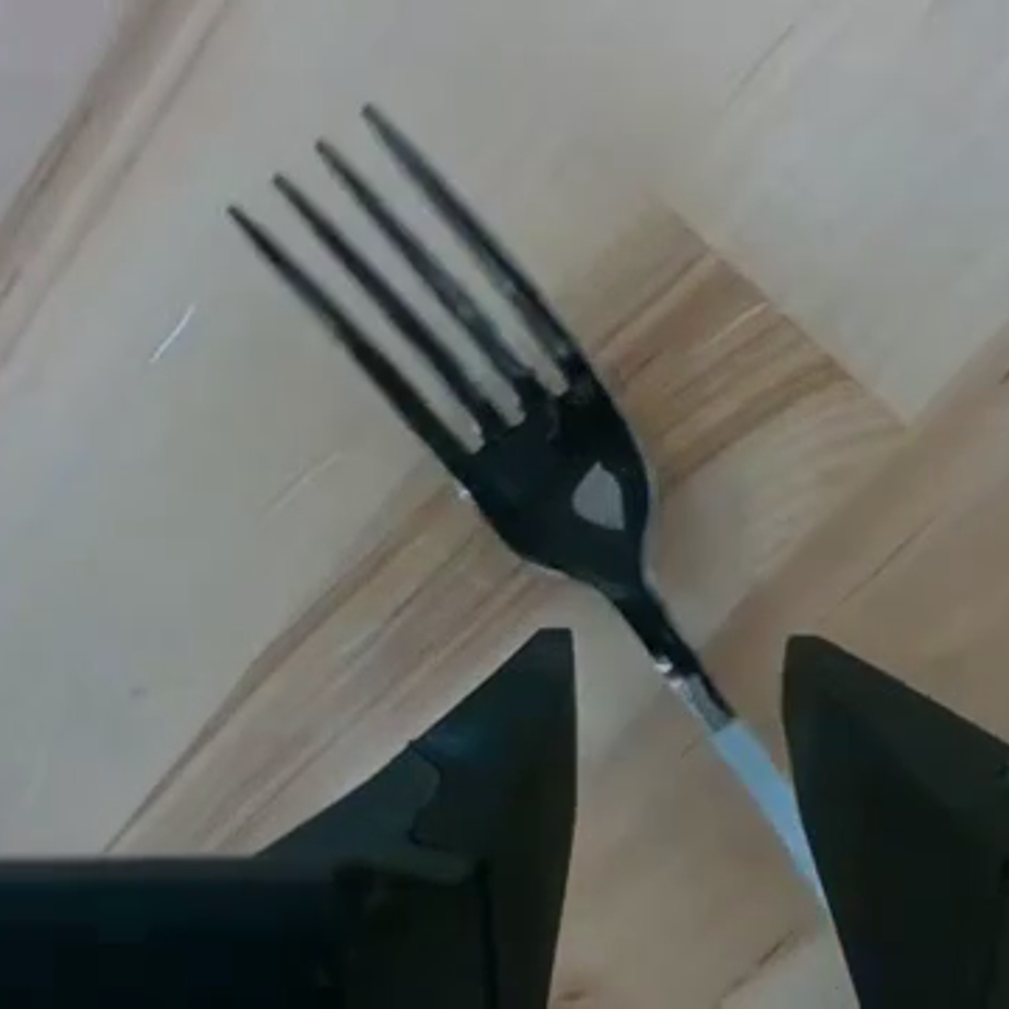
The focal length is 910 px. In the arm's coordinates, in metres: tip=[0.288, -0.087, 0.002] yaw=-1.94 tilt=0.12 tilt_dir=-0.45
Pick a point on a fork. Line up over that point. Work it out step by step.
Fork: at (531, 472)
Where the gripper would land: (675, 639)
Gap right in the picture ≈ -0.018 m
Gap up in the picture ≈ 0.023 m
Picture right, in the arm's axes = (cos(yaw), sin(yaw)) = (cos(-1.94), sin(-1.94)) = (-0.361, -0.933)
Picture up, in the arm's axes = (-sin(yaw), cos(yaw)) = (0.933, -0.361)
Move = gap right × picture right + gap up × picture up = -0.018 × (-0.361, -0.933) + 0.023 × (0.933, -0.361) = (0.028, 0.008) m
New position = tip + move = (0.288, -0.087) + (0.028, 0.008) = (0.316, -0.079) m
Distance to move = √(0.028² + 0.008²) = 0.029 m
Already lined up (within 0.02 m)? 0.029 ≥ 0.02, so no
